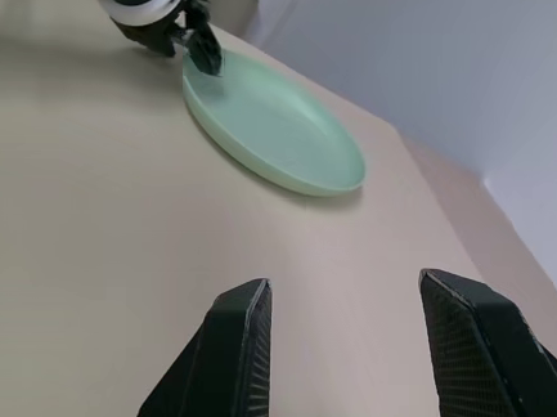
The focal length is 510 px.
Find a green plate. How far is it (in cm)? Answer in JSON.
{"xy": [274, 113], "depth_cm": 52.2}
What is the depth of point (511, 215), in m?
0.751
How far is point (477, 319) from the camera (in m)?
0.071
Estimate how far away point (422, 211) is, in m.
0.594
